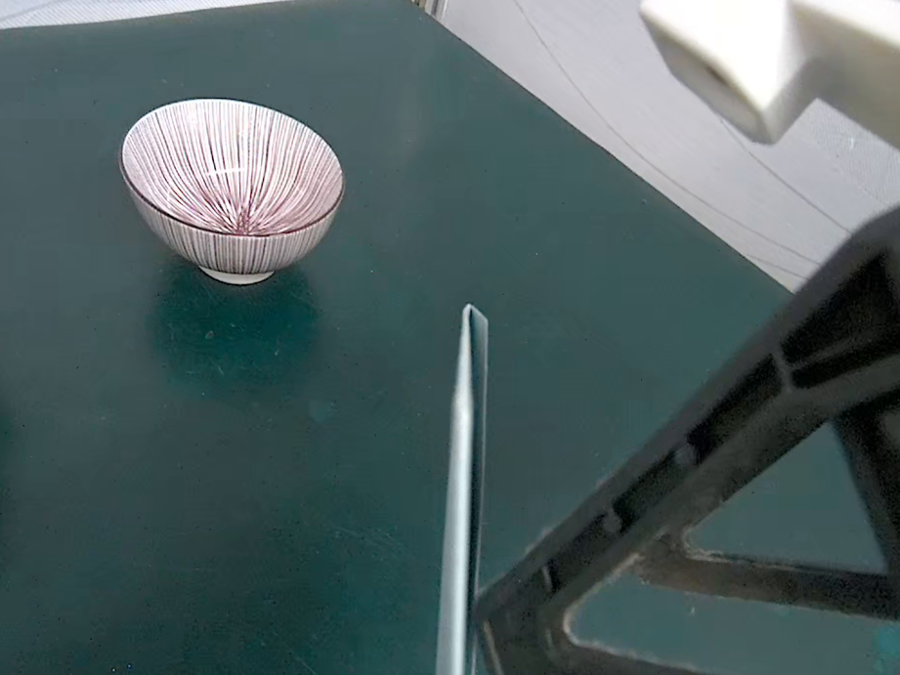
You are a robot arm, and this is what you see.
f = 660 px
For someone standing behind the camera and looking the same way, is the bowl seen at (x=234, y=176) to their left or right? left
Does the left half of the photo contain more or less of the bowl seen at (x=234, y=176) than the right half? more
